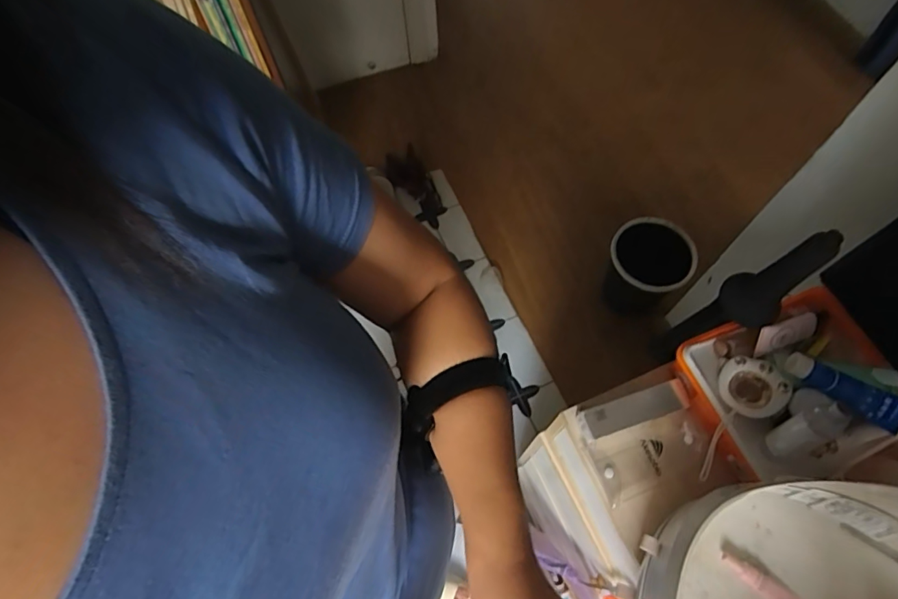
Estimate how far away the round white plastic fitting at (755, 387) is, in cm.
60.8
